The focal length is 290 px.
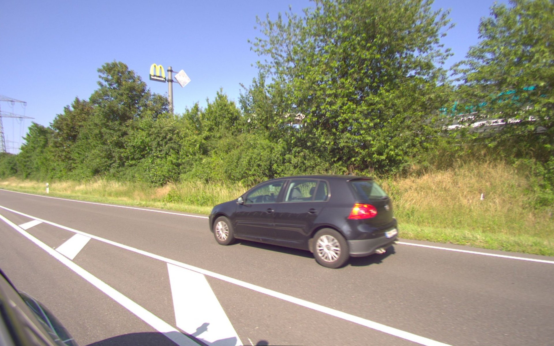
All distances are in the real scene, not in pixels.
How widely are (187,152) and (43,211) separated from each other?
8.48 m

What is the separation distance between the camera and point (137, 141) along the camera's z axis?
21.4 m

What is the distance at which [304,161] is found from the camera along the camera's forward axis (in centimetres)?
1361

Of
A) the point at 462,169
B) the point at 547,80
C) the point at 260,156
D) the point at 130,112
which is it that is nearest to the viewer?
the point at 547,80

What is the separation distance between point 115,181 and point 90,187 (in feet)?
17.6

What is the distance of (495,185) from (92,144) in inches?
1309

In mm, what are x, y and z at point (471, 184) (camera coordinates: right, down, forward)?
(7264, 447, 10545)

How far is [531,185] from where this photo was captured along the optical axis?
9.91m

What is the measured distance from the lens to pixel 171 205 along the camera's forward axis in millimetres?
14454

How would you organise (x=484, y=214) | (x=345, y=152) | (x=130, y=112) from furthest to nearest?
(x=130, y=112), (x=345, y=152), (x=484, y=214)

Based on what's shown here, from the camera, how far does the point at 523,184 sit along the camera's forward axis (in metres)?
9.89

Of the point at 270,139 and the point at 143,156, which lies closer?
the point at 270,139

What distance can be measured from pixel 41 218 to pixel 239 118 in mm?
12748

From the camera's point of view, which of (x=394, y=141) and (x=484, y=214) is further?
(x=394, y=141)

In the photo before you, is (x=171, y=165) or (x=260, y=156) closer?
(x=260, y=156)

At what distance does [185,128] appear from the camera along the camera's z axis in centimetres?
2403

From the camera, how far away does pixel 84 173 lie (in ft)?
106

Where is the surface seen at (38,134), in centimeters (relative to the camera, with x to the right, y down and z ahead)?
(-4197, -653, 5159)

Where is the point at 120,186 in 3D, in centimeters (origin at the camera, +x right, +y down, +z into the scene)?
(-1285, 121, 2430)

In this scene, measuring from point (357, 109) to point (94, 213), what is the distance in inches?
476

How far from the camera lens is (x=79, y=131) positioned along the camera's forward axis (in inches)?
1351

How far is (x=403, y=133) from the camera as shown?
1179 centimetres

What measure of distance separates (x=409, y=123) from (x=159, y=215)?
407 inches
